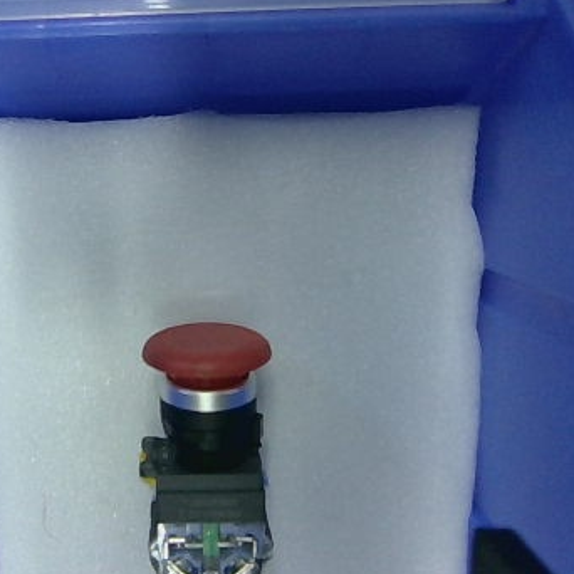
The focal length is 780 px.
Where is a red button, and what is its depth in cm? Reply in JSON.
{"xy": [200, 354], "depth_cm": 22.1}
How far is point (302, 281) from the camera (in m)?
0.25
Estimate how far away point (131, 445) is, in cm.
25.9
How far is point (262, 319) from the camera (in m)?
0.25
